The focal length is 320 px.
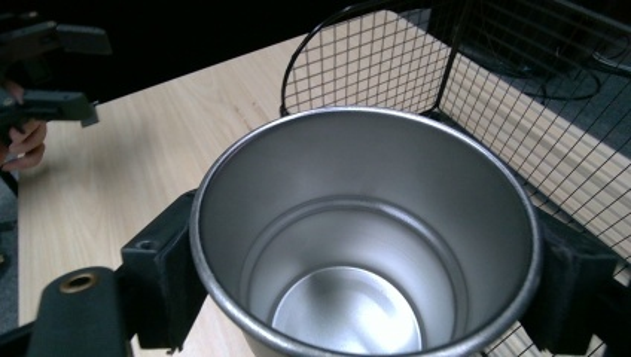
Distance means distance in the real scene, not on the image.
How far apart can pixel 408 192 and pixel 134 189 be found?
1.128 ft

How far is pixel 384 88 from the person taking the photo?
0.440 meters

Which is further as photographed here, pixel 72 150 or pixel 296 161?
pixel 72 150

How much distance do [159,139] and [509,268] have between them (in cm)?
41.5

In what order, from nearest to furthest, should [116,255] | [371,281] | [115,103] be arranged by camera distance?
[371,281] < [116,255] < [115,103]

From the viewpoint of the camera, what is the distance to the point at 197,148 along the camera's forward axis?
39.2 cm

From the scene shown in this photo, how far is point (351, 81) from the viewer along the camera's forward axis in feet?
1.489

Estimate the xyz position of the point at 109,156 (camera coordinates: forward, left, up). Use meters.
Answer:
(0.389, 0.248, 0.027)

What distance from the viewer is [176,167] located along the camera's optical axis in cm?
37.5

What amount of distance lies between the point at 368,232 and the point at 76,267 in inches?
12.55

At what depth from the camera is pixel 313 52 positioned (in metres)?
0.501

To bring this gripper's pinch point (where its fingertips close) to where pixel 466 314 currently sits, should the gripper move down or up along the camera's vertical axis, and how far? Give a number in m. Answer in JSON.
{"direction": "down", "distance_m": 0.028}

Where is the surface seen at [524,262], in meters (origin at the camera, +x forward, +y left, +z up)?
(0.064, -0.042, -0.017)

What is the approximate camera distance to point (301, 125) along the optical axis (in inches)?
3.56

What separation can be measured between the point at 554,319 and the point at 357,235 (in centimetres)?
6.0

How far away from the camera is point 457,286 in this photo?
9.3 cm

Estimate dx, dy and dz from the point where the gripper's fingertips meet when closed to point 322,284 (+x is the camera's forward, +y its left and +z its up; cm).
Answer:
(0.5, 0.6, -3.0)

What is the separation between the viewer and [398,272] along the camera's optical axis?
0.112 m

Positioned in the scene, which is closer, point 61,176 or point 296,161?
point 296,161

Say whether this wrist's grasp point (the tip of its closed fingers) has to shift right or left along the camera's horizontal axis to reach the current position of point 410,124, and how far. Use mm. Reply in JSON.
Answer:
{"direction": "right", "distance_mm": 17}

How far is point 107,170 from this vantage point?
37.7 centimetres

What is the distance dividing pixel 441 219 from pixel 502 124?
1.166 ft

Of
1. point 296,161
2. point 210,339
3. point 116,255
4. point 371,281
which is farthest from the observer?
point 116,255

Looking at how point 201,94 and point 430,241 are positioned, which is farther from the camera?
point 201,94

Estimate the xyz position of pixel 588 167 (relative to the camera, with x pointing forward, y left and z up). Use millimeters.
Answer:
(342, -293, 13)

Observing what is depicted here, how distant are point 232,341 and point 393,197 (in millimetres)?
221

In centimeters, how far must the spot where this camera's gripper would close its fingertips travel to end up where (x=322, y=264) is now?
2.5
